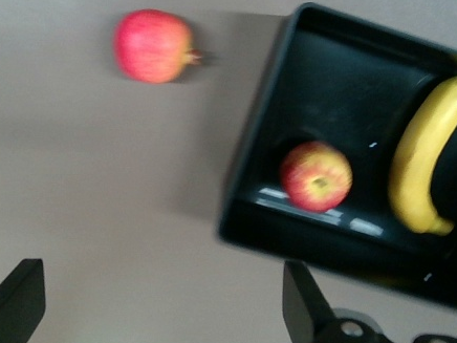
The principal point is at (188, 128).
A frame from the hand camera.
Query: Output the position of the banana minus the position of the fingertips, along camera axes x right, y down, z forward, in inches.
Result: (10.6, -2.4, 10.5)
